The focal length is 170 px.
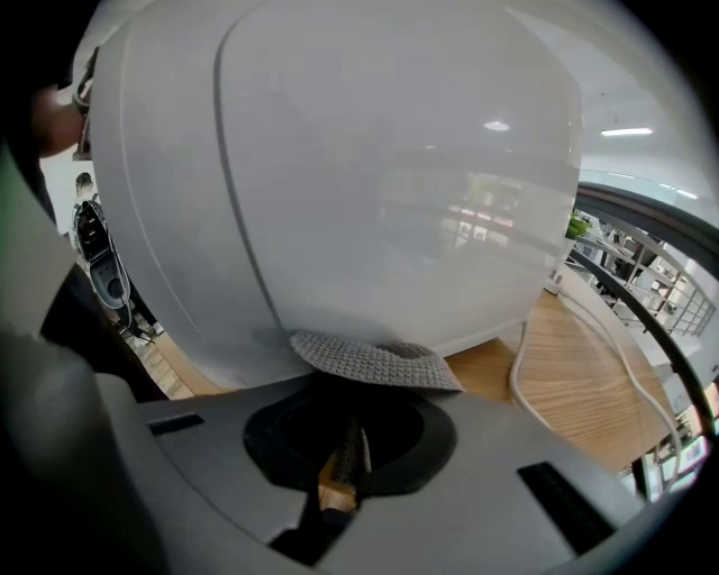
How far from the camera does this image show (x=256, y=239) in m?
0.07

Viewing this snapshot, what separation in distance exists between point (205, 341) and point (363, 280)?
11.8cm

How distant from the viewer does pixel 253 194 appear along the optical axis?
5.9cm

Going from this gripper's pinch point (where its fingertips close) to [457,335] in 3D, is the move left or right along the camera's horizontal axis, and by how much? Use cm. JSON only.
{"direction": "right", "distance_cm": 8.5}

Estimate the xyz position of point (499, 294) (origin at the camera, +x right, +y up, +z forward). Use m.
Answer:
(0.108, -0.007, 0.109)

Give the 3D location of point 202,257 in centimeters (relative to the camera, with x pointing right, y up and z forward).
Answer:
(-7.8, 1.4, 6.7)

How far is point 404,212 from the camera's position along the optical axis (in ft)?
0.22

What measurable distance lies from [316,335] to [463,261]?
0.312ft

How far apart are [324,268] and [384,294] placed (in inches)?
1.49

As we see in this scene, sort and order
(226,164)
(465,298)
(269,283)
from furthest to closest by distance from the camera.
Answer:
(465,298) > (269,283) > (226,164)

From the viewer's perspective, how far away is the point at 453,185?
0.06m

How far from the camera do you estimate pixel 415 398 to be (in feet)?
0.21

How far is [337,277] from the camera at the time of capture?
0.280ft

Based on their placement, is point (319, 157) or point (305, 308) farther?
point (305, 308)

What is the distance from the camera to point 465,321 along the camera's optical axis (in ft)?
0.38

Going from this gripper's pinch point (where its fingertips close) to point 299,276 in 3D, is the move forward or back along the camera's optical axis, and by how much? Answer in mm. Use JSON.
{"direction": "back", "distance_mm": 26}

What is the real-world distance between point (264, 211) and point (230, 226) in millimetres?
18

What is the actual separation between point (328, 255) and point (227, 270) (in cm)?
5.2

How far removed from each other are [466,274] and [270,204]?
0.11m

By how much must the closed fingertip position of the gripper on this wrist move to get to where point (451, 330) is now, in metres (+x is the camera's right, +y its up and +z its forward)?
(0.075, 0.020, 0.009)

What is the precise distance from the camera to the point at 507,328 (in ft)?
0.48

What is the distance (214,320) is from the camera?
0.08m

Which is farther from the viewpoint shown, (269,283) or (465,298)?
(465,298)

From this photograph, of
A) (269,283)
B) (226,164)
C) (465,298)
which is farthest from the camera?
(465,298)

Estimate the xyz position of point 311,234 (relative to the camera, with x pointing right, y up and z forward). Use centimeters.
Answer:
(-2.1, 2.3, 7.2)

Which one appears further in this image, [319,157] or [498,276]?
[498,276]

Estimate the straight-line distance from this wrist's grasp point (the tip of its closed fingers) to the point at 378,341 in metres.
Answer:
0.03
